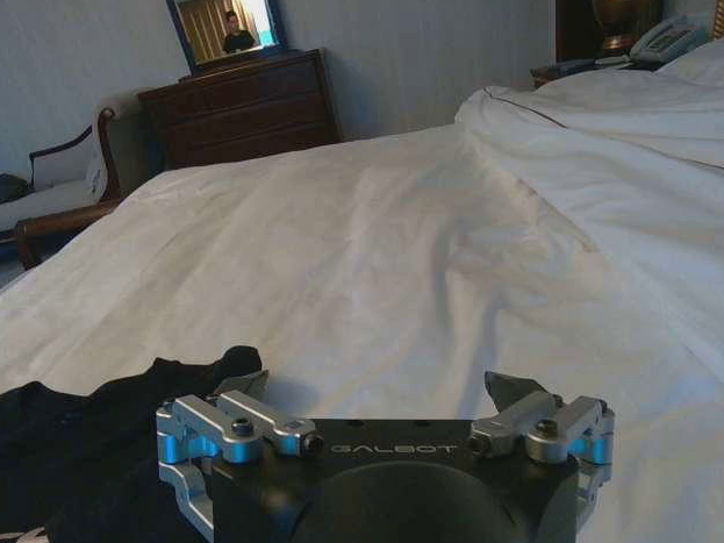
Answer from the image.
### Which has the larger depth value, the surface at <375, 70> or the surface at <523, 122>?
the surface at <375, 70>

### Estimate the distance from the camera to the surface at <378, 81>.
3.21 metres

### Give the depth of the surface at <77, 12> relative to the camera.
2.98 metres

### What distance is the surface at <606, 235> from the camera at?
0.54 metres

### Which is closer: the surface at <668, 314>, the surface at <143, 141>?
the surface at <668, 314>

### How far do you reckon the surface at <378, 81> is from the surface at <668, 314>?
3.10 metres

